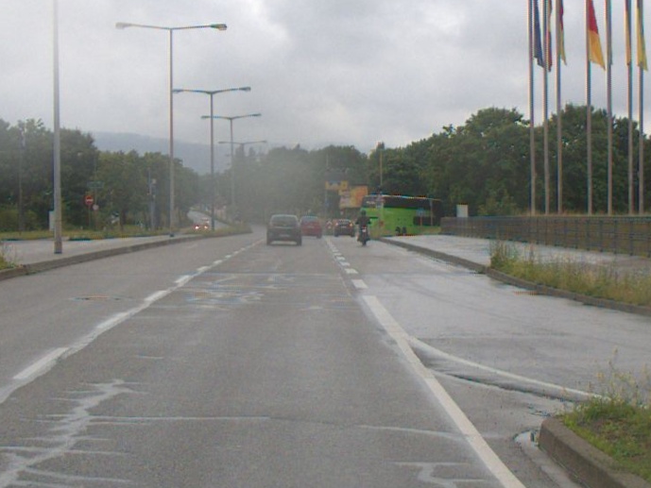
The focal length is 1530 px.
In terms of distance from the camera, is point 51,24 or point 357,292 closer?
point 357,292

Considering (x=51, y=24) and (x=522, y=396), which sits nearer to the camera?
(x=522, y=396)

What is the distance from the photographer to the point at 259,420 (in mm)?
10868

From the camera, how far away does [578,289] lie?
28.1 metres

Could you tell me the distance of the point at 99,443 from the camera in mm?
9670

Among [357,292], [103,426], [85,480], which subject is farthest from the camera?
[357,292]

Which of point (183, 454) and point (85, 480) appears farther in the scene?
point (183, 454)

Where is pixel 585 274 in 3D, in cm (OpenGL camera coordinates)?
(488, -54, -2884)

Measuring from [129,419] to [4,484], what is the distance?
278 cm

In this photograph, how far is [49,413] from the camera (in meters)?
10.9

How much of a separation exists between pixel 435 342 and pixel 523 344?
1021 mm

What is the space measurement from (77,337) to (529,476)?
928 cm

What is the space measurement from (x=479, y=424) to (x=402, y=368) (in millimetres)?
3722

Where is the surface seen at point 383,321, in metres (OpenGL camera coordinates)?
(0.79, -1.01, -20.91)

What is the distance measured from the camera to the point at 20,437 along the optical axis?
985 centimetres

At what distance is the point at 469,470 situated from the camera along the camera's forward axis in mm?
9115

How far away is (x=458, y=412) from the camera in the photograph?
37.4 feet

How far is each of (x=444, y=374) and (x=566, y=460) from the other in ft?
15.9

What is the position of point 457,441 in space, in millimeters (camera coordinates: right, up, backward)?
(864, -1232, -10078)

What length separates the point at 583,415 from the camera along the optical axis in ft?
34.5

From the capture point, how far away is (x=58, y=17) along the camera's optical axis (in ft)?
138

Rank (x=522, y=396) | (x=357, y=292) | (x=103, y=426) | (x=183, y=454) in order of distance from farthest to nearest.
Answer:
(x=357, y=292), (x=522, y=396), (x=103, y=426), (x=183, y=454)

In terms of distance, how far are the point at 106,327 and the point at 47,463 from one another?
9.89 metres
